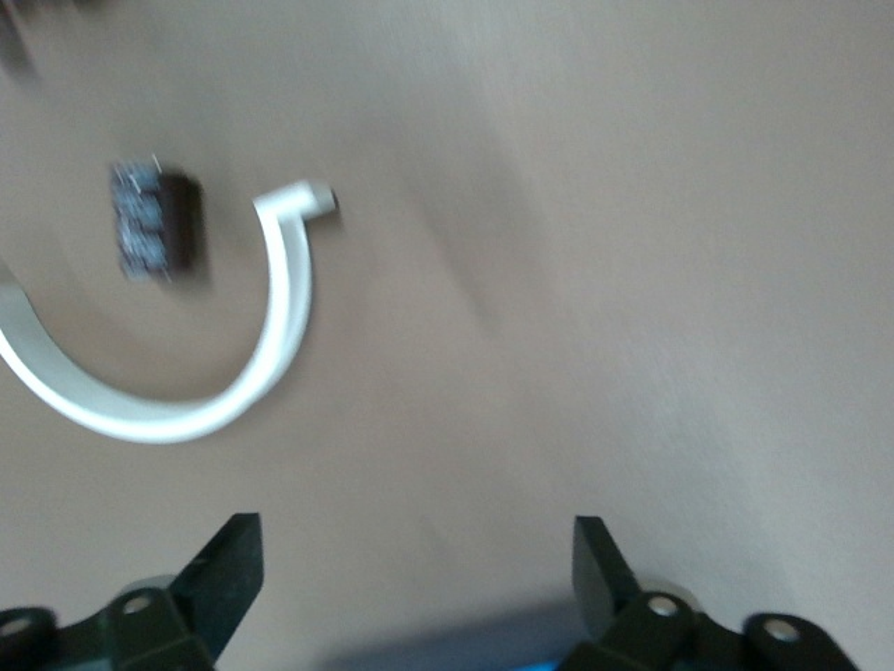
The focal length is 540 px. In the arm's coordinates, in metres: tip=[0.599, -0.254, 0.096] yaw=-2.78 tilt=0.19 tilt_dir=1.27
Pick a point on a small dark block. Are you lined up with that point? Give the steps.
Small dark block: pixel (152, 221)
Going straight down, the gripper lands at: (455, 419)
Error right in the image ~ -0.125 m
Error up in the image ~ 0.096 m
Image right, in the arm's axes = (cos(yaw), sin(yaw)) = (cos(-2.78), sin(-2.78)) = (-0.935, -0.354)
Image up, in the arm's axes = (-sin(yaw), cos(yaw)) = (0.354, -0.935)
Move = error right * image right + error up * image up = -0.125 * (-0.935, -0.354) + 0.096 * (0.354, -0.935) = (0.151, -0.046) m
Target = tip + move = (0.599, -0.254) + (0.151, -0.046) = (0.750, -0.300) m
Distance to move = sqrt(0.151**2 + (-0.046)**2) = 0.158 m
Lined up (within 0.02 m)? 0.158 >= 0.02, so no
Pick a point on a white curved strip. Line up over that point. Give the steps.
White curved strip: pixel (224, 407)
Going straight down, the gripper lands at: (455, 419)
Error right in the image ~ -0.106 m
Error up in the image ~ 0.011 m
Image right, in the arm's axes = (cos(yaw), sin(yaw)) = (cos(-2.78), sin(-2.78)) = (-0.935, -0.354)
Image up, in the arm's axes = (-sin(yaw), cos(yaw)) = (0.354, -0.935)
Move = error right * image right + error up * image up = -0.106 * (-0.935, -0.354) + 0.011 * (0.354, -0.935) = (0.103, 0.027) m
Target = tip + move = (0.599, -0.254) + (0.103, 0.027) = (0.702, -0.227) m
Distance to move = sqrt(0.103**2 + 0.027**2) = 0.106 m
Lined up before the move (within 0.02 m)? 0.106 >= 0.02, so no
